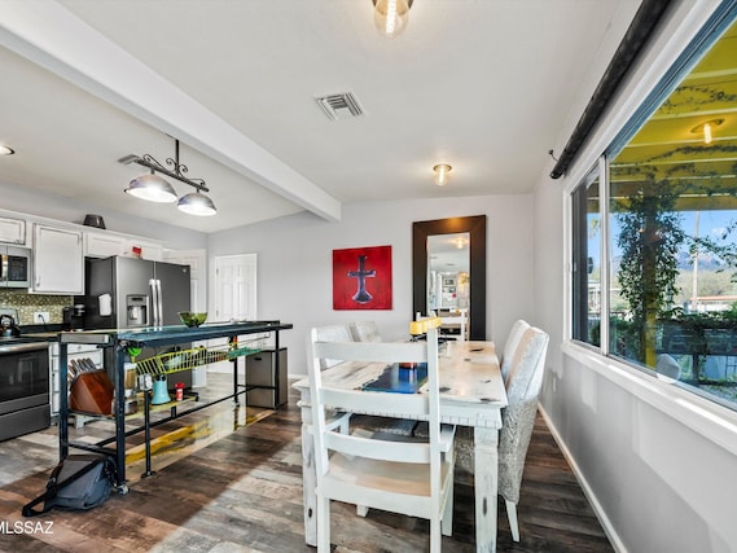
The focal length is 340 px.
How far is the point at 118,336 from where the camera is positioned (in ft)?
6.85

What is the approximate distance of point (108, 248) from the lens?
13.4ft

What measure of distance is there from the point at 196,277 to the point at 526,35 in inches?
199

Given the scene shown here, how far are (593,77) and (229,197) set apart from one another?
13.1 feet

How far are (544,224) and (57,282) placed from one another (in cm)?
526

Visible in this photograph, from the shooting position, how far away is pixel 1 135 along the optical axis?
2614 millimetres

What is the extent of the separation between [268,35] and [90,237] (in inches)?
139

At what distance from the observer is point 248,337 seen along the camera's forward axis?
4564 millimetres

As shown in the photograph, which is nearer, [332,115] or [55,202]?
[332,115]

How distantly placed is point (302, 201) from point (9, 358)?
10.2 ft

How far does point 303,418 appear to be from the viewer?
1701mm

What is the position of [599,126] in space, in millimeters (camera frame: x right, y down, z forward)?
(1345, -880, 2070)

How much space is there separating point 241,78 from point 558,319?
310 cm

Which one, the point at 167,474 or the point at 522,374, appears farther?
the point at 167,474

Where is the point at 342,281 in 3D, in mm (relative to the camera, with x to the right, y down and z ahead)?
(-400, 79, 5124)

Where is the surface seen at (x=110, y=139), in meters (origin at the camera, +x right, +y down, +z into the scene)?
(-2.18, -1.16, 2.81)

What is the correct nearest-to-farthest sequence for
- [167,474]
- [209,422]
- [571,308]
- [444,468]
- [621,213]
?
[444,468]
[621,213]
[167,474]
[571,308]
[209,422]

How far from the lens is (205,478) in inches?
92.0

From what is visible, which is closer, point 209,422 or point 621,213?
point 621,213

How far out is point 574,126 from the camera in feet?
8.27

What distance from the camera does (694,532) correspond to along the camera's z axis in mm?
1148

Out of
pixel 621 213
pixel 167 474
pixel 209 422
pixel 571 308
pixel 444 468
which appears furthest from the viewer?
pixel 209 422

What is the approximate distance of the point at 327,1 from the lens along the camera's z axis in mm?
1625
